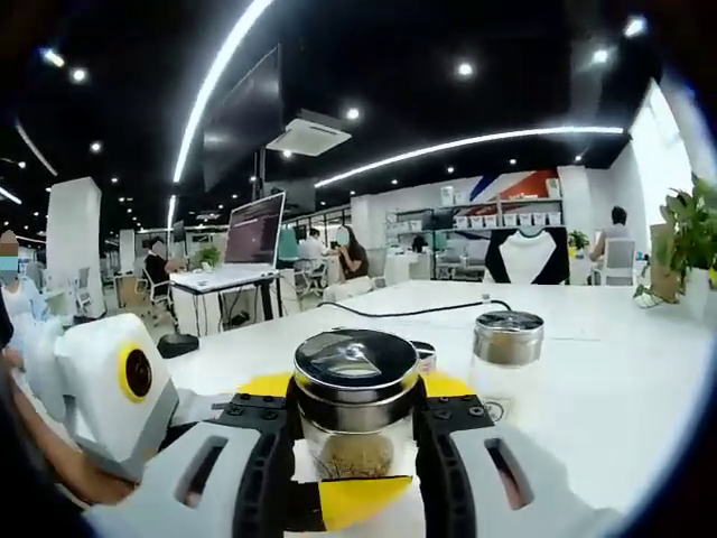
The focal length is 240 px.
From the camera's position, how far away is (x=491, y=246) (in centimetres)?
108.7

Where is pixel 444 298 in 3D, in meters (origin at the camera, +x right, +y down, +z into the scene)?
(0.287, 0.098, 0.738)

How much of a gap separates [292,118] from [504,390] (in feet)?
10.22

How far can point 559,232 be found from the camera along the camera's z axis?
762 millimetres

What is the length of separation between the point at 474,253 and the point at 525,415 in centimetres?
421.8

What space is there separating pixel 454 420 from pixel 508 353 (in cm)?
8.9

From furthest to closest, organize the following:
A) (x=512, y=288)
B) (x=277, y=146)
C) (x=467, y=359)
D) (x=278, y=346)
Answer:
1. (x=277, y=146)
2. (x=512, y=288)
3. (x=278, y=346)
4. (x=467, y=359)

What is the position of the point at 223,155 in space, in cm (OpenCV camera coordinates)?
(-49.1, -41.9, 69.9)

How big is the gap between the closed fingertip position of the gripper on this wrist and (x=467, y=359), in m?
0.27

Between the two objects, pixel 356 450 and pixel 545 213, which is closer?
pixel 356 450

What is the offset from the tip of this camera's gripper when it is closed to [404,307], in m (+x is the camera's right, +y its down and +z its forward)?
(0.127, 0.056, 0.539)

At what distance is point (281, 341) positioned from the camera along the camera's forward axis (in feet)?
1.47

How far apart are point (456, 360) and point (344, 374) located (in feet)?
1.00

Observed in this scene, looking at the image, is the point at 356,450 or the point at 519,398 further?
the point at 519,398

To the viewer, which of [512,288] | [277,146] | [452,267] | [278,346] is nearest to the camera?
[278,346]

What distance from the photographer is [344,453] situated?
8.0 centimetres

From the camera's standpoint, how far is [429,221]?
3661 mm

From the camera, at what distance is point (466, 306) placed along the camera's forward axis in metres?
0.61

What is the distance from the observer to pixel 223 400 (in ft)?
0.38

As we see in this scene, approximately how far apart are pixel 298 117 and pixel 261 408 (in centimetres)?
303.4

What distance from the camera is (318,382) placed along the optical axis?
8.0 centimetres

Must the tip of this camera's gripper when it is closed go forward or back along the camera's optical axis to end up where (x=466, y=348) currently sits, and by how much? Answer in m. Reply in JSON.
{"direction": "forward", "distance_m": 0.234}

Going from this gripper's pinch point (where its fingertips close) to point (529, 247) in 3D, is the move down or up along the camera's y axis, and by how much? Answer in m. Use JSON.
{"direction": "up", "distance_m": 0.158}

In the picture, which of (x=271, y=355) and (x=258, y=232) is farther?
(x=258, y=232)

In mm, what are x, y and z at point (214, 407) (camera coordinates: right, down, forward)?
(-86, 84, 106)

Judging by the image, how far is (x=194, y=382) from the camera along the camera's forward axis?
256 mm

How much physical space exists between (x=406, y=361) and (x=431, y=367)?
10.3 centimetres
